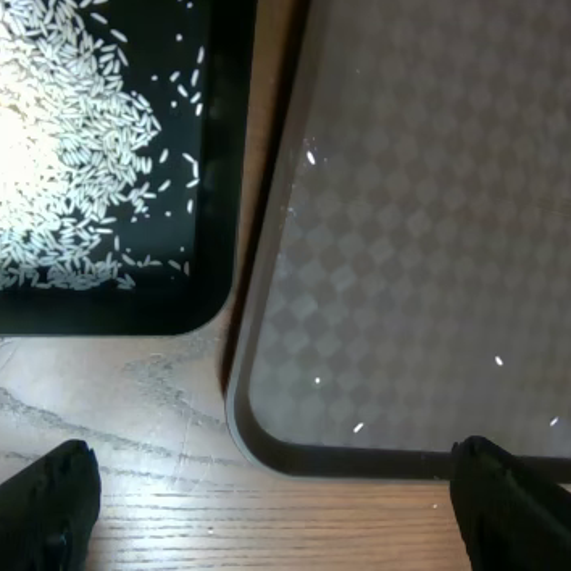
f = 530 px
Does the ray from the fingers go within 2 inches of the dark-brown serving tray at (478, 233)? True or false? false
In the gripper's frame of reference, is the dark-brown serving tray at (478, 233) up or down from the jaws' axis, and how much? 1.1 inches down
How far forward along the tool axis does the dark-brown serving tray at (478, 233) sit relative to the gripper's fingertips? ~7.7 inches
